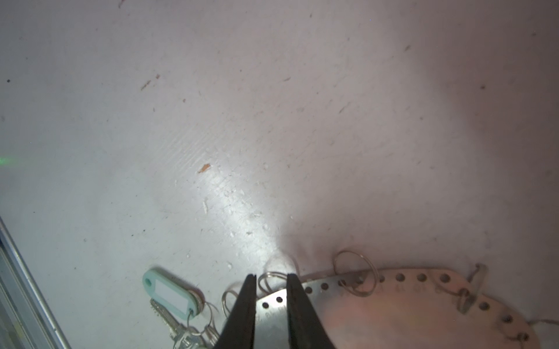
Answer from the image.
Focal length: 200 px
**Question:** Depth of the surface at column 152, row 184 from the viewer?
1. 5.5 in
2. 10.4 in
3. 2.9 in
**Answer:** 1

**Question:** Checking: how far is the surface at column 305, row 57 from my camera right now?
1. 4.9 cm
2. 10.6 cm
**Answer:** 2

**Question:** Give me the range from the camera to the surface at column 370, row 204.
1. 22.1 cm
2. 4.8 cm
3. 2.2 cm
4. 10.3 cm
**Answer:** 4

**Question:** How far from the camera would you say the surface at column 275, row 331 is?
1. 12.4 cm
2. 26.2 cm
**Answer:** 1

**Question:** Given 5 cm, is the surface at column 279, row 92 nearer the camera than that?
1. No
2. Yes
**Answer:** 1

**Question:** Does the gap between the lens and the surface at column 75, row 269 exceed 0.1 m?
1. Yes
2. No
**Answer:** 1

